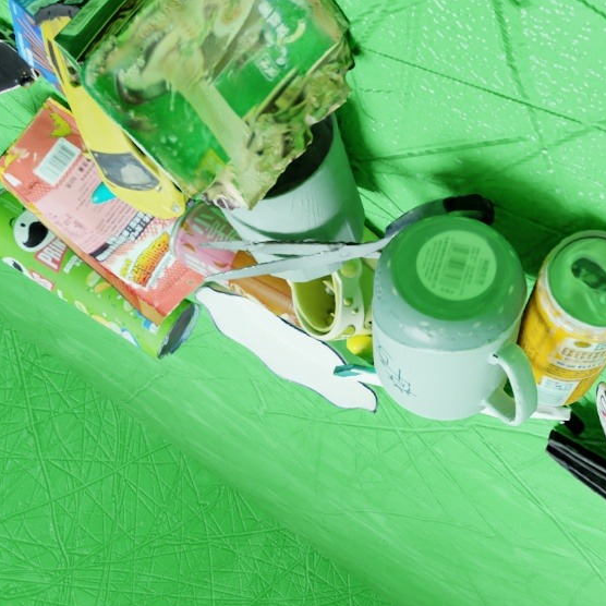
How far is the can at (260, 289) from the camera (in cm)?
80.7
